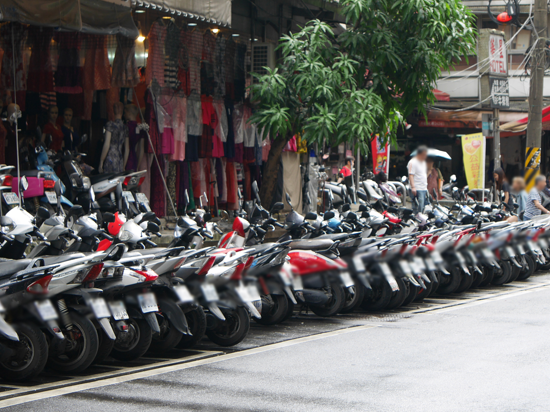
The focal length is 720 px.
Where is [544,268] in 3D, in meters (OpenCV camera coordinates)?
(4.62, 1.08, 12.23)

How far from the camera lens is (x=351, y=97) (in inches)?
348

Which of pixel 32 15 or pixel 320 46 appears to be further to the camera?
pixel 320 46

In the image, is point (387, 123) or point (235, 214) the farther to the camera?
point (235, 214)

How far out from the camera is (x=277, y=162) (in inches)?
527

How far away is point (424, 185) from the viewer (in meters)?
4.07

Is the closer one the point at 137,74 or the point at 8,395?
the point at 8,395

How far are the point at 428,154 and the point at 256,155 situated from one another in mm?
11333

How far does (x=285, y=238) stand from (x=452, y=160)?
3438 millimetres

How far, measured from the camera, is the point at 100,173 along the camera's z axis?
1036 centimetres

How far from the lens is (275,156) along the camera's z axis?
1329cm

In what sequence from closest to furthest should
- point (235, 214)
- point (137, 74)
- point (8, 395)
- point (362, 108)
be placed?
1. point (8, 395)
2. point (362, 108)
3. point (137, 74)
4. point (235, 214)

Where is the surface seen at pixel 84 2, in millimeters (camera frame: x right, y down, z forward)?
(-2235, -2392, 8407)

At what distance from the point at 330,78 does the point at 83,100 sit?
3833 millimetres

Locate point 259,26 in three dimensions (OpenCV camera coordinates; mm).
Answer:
(-304, -3621, 14463)

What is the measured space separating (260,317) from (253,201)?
633 centimetres

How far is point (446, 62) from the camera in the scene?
19.9ft

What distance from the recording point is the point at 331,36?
12.5 meters

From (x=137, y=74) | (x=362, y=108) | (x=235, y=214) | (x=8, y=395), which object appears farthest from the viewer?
(x=235, y=214)

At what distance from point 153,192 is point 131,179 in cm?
163

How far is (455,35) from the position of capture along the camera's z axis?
626 centimetres

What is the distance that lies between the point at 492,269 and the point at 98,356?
6533 millimetres

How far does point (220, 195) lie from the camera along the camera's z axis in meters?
13.2
